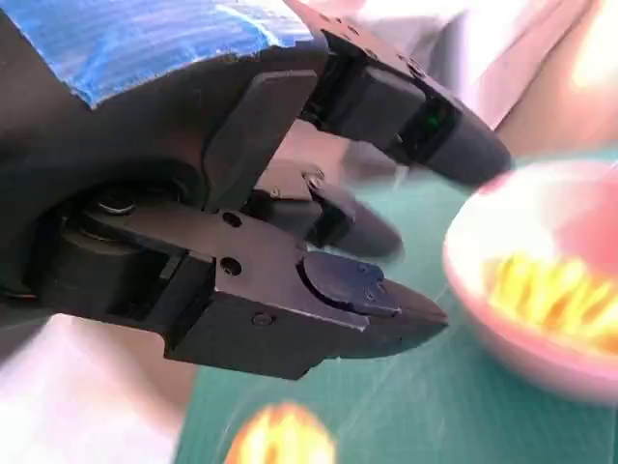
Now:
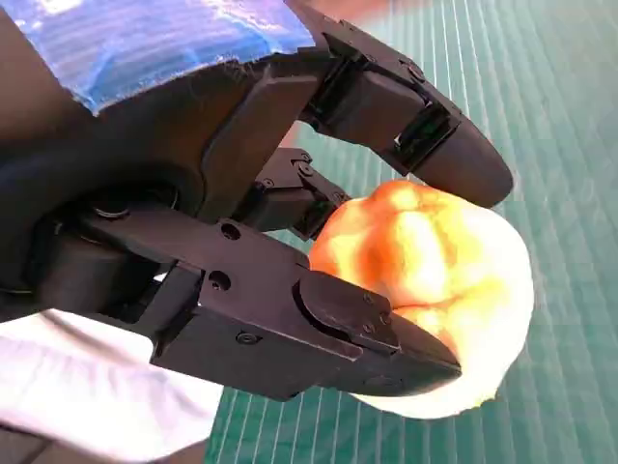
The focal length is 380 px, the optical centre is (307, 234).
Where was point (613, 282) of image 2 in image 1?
[412, 394]
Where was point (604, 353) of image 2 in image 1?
[405, 437]
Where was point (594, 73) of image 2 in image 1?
[414, 256]
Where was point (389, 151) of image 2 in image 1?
on the gripper
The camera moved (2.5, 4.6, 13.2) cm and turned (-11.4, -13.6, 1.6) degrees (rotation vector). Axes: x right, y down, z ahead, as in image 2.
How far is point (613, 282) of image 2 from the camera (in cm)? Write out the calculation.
In image 1: (412, 394)
Lens distortion: small
With the camera's turn undone = (412, 394) rotated by (11.4, 13.6, -1.6) degrees = (511, 317)
Disparity in x = 511 − 613 = -102 px
Pixels from centre = 511 − 307 = 204 px
Depth = (focal length × move right − pixels from centre × move ahead) ÷ disparity = (380 × 2.5 − 204 × 13.2) ÷ (-102) = (950 − 2692.8) ÷ (-102) = -1742.8 ÷ (-102) = 17.1 cm
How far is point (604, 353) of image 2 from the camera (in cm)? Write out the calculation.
In image 1: (405, 437)
Lens distortion: small
With the camera's turn undone = (405, 437) rotated by (11.4, 13.6, -1.6) degrees = (501, 358)
Disparity in x = 501 − 604 = -103 px
Pixels from centre = 501 − 307 = 194 px
Depth = (focal length × move right − pixels from centre × move ahead) ÷ disparity = (380 × 2.5 − 194 × 13.2) ÷ (-103) = (950 − 2560.8) ÷ (-103) = -1610.8 ÷ (-103) = 15.6 cm
